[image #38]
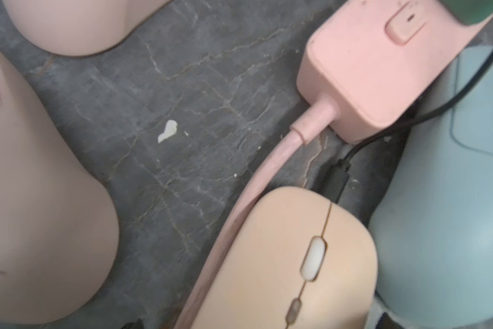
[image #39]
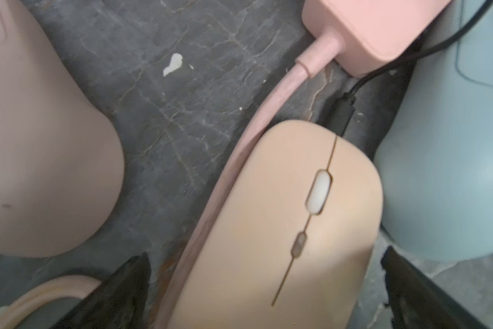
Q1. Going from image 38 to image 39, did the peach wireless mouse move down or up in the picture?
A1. Up

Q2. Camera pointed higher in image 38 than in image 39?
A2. Yes

